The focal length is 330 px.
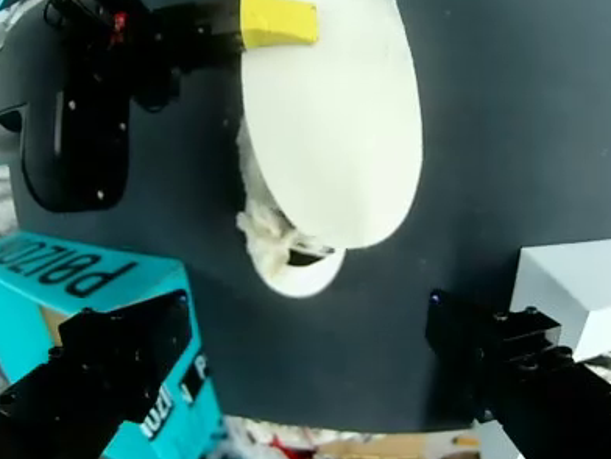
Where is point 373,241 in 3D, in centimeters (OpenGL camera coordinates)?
(3.0, -0.6, -14.7)

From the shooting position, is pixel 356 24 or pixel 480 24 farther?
pixel 480 24

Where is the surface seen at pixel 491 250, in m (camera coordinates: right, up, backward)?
(0.197, -0.028, -0.312)

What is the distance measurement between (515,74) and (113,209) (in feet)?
1.639

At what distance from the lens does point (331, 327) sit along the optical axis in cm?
37.2

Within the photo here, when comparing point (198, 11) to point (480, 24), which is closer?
point (198, 11)

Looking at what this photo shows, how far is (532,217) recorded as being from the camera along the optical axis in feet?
0.961

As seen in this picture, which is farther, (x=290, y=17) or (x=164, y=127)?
(x=164, y=127)

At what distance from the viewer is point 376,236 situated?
0.482ft

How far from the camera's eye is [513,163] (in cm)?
28.1

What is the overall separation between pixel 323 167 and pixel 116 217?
1.161ft

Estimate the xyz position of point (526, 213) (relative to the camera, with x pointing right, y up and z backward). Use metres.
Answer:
(0.232, 0.009, -0.293)

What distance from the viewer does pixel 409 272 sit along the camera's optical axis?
0.335 metres

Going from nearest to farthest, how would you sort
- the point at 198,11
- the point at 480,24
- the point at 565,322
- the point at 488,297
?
the point at 198,11 → the point at 565,322 → the point at 480,24 → the point at 488,297

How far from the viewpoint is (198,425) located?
390 millimetres

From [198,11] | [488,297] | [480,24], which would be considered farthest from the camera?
[488,297]

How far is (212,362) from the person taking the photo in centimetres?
42.5

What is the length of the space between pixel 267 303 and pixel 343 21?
31.1 centimetres

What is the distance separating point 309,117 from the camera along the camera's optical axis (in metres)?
0.142

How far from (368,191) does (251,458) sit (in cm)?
165.1

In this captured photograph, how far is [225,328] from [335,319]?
14.2 cm

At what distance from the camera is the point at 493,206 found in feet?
0.978

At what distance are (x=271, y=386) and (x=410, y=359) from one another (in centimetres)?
18.8
